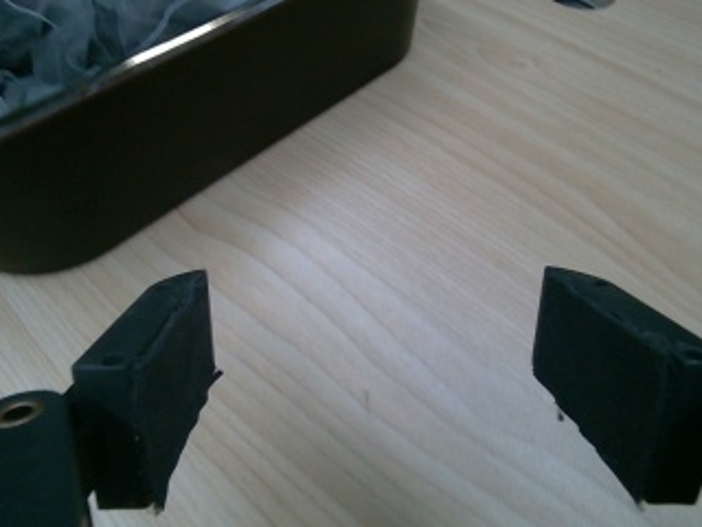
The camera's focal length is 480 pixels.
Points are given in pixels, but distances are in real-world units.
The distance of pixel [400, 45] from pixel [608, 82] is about 11.4 centimetres.
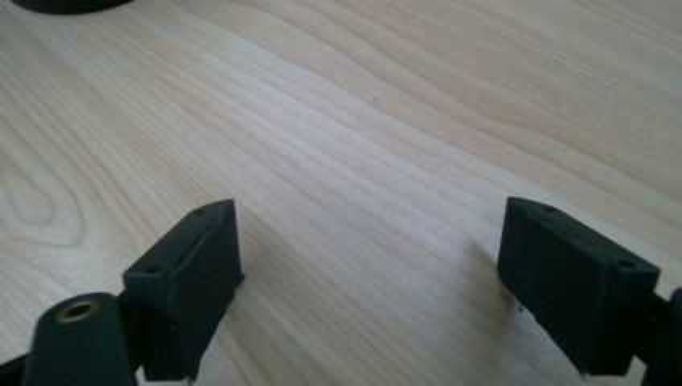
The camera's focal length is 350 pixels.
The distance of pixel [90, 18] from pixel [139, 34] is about 2.6 centimetres.
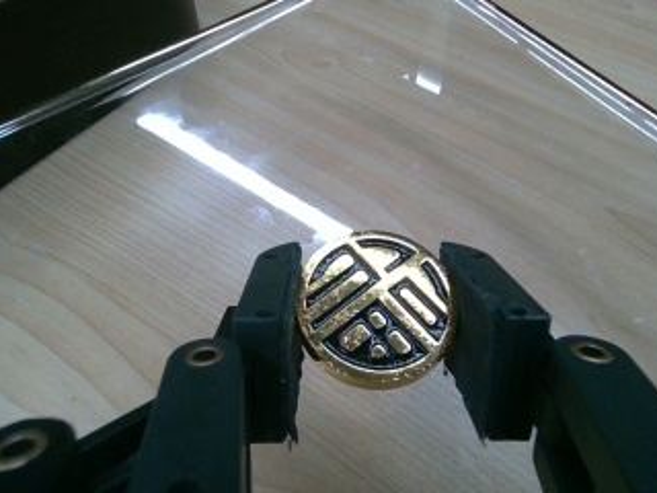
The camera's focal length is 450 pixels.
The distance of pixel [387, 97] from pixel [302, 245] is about 9.8 centimetres.
